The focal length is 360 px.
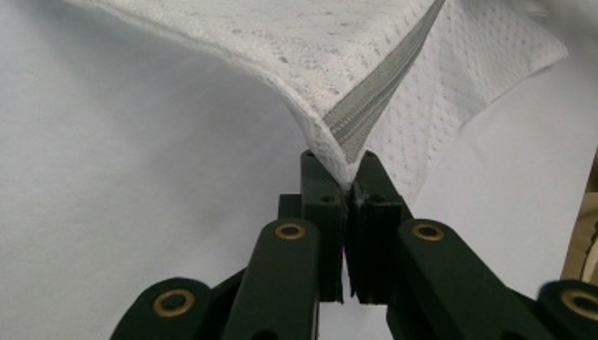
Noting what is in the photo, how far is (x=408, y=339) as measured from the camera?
7.0 centimetres

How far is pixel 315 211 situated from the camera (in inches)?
3.15

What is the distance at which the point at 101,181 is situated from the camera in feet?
0.37

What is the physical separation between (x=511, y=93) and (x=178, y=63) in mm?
201

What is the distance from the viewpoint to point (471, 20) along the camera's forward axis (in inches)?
9.12

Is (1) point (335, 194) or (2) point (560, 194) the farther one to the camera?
(2) point (560, 194)

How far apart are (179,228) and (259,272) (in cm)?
6.5

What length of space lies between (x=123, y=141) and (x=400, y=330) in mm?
101

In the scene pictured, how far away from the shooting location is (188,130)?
13.0cm

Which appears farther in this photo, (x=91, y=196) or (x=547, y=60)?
(x=547, y=60)

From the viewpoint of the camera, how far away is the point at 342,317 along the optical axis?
5.25 inches

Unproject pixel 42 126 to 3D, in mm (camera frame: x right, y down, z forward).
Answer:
(-80, -13, 111)

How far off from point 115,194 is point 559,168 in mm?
248

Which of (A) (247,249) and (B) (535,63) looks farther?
(B) (535,63)

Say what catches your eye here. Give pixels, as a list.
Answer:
- grey zipper [380, 97]

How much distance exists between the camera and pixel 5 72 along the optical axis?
111 millimetres

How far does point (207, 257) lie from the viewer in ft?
0.39

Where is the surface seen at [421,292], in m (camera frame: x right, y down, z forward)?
(0.021, 0.021, 0.061)
